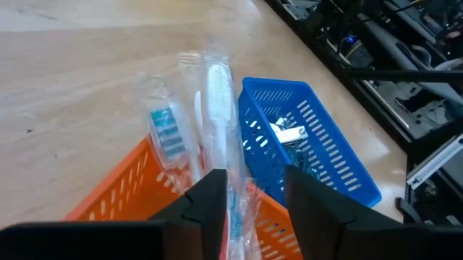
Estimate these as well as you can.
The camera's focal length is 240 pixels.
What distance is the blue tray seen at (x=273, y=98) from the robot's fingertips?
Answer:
7.0 in
